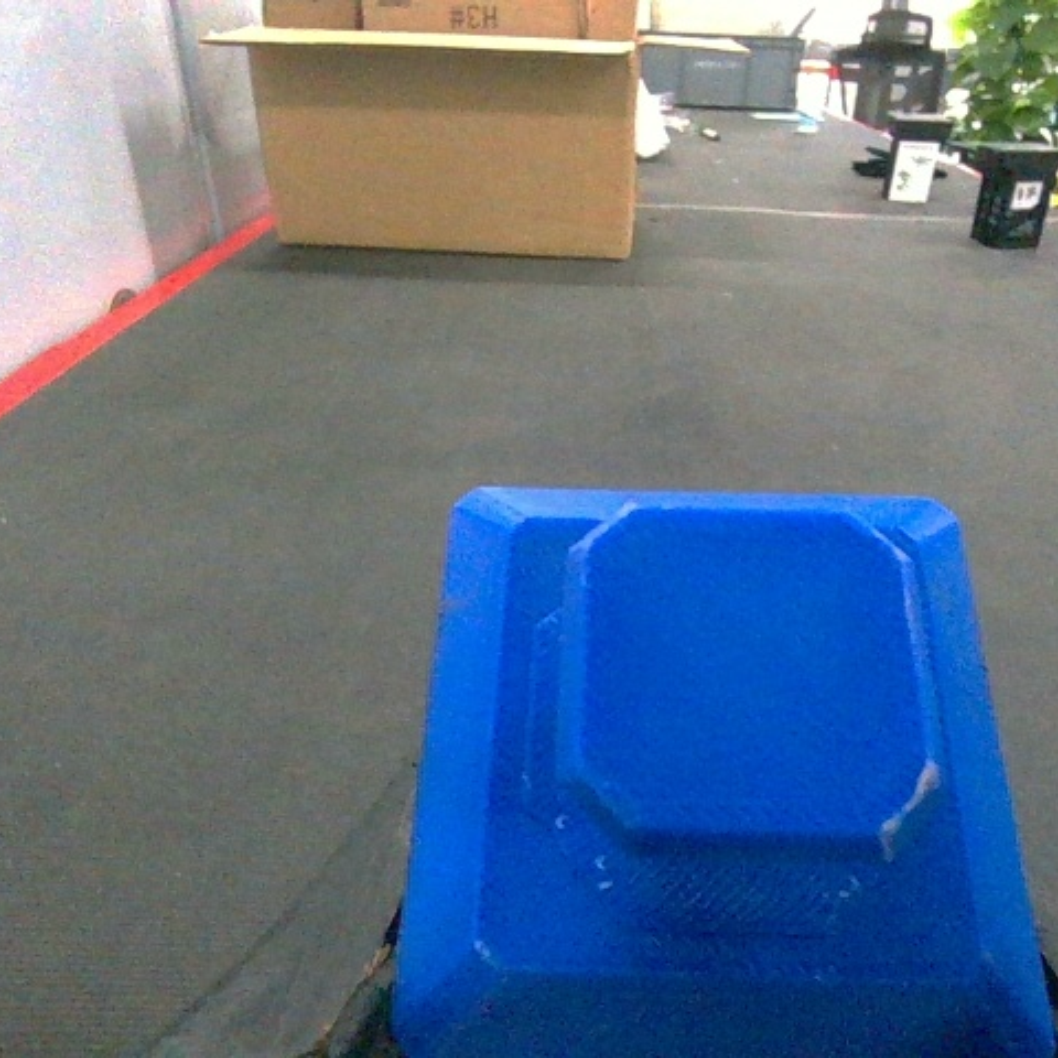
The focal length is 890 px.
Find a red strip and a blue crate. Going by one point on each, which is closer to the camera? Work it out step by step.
Red strip: at (54, 362), depth: about 82.0 cm
Blue crate: at (715, 832), depth: about 6.1 cm
Comparison: 6.1 < 82.0
Closer: blue crate
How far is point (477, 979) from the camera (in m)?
0.061
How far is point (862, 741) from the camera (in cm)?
6.4
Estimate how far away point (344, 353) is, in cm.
83.8
